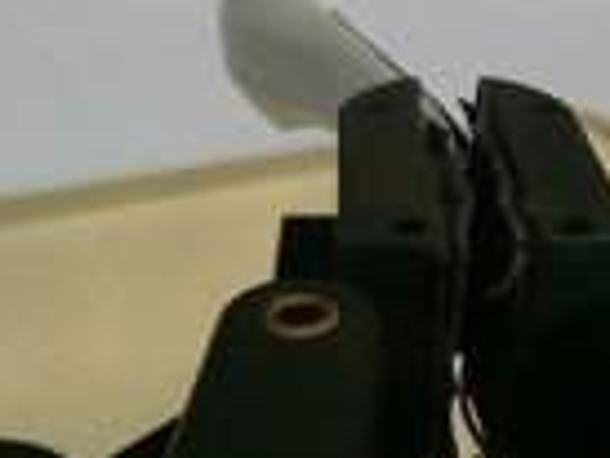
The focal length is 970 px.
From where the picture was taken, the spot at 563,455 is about 83 millimetres away.
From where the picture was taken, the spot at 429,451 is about 81 millimetres away.
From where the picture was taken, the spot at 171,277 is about 336 millimetres away.
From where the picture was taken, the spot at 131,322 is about 320 millimetres away.
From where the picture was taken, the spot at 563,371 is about 81 millimetres away.
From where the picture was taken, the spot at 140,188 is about 346 millimetres away.
